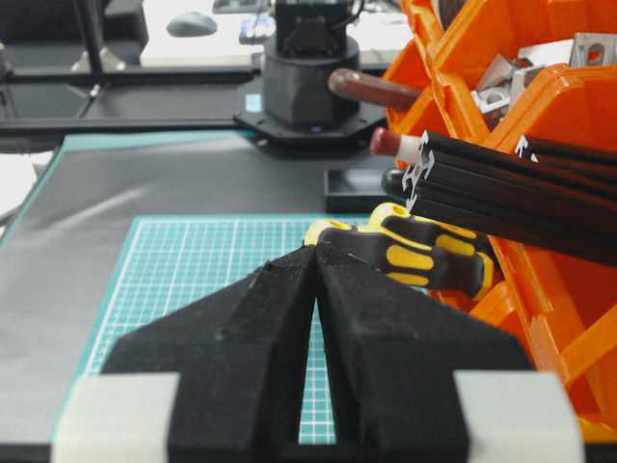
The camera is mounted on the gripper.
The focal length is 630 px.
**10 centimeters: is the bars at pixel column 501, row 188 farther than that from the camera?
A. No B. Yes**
B

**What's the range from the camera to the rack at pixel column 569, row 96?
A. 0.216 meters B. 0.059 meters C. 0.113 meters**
A

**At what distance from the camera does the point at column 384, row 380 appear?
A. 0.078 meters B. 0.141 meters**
A

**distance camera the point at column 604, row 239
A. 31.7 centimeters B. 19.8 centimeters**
B

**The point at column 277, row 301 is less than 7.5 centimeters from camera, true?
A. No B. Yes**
A

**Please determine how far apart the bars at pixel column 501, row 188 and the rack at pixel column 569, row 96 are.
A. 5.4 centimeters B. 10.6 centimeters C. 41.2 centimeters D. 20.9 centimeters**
A

